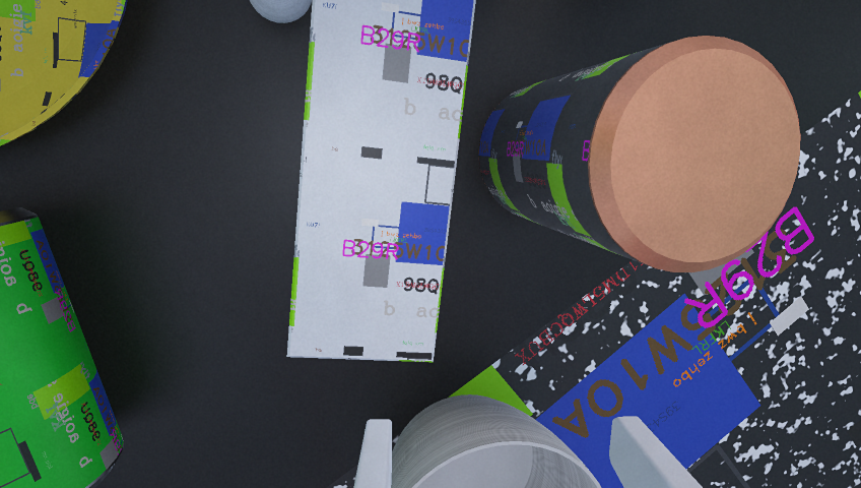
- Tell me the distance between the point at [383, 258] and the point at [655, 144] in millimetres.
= 83
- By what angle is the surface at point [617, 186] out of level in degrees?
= 1
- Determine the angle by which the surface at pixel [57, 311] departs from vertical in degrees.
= 3
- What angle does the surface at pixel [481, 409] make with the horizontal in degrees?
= 80
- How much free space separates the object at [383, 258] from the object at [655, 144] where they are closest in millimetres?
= 31
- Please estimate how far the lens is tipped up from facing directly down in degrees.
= 15
